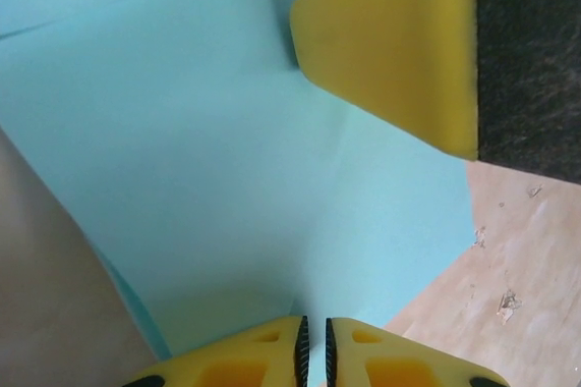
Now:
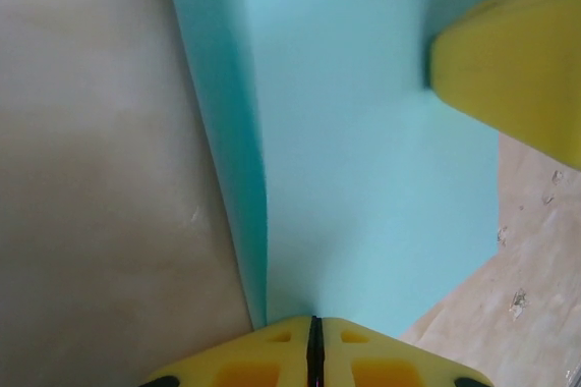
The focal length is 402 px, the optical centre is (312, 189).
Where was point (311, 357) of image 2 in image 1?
on the gripper
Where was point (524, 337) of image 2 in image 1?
[519, 339]
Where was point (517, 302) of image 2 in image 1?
[506, 305]
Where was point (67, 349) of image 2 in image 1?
out of view
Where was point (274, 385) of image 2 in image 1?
on the gripper
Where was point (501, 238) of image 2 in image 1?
[478, 240]
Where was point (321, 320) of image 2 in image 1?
on the gripper
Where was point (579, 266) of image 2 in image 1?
[580, 256]
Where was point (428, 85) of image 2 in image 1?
moved
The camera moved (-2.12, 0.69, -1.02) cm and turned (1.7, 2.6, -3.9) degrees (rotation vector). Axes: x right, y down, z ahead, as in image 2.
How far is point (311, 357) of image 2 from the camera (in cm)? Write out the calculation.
Match in image 1: it moves with the camera, so can't triangulate
Depth by eye ≈ 7.8 cm
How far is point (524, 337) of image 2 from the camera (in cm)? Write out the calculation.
Match in image 1: (519, 339)
Lens distortion: small
Without the rotation = (519, 339) rotated by (-1.7, -2.6, 3.9) degrees = (488, 362)
Parallax in x = 488 − 524 = -36 px
Pixels from centre = 488 − 312 = 176 px
Depth = (focal length × move right − pixels from centre × move ahead) ÷ parallax = (402 × (-2.12) − 176 × (-1.02)) ÷ (-36) = (-852.24 − (-179.52)) ÷ (-36) = -672.72 ÷ (-36) = 18.7 cm
